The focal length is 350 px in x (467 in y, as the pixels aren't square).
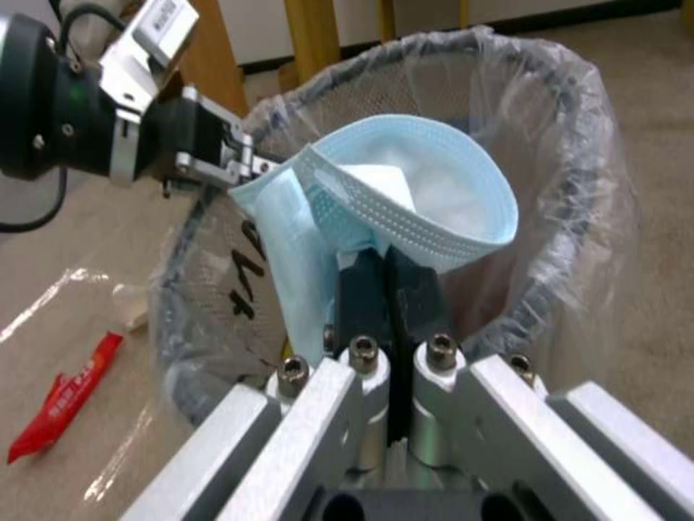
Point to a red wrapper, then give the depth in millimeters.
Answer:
[66,394], 689 millimeters

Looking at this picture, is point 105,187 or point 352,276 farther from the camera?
point 105,187

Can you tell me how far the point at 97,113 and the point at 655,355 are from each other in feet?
2.248

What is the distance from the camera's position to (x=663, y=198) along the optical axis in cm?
70.8

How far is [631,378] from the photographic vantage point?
0.497 meters

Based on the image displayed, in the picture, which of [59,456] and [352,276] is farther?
[59,456]

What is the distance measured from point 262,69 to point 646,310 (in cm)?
205.1

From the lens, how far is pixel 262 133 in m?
0.271

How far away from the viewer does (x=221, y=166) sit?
0.768ft

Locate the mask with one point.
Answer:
(412, 196)

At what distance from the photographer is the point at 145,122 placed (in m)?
0.214

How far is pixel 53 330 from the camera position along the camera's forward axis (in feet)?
2.925

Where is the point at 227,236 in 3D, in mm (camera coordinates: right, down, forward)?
(-84, -14, 243)

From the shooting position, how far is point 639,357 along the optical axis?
0.514m

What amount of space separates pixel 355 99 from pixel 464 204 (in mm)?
179

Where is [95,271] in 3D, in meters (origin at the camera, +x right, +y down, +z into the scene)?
(-0.748, 0.019, 1.036)

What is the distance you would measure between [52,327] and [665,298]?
131.4cm

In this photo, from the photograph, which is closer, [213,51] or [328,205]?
[328,205]

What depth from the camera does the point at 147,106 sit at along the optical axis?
8.40 inches
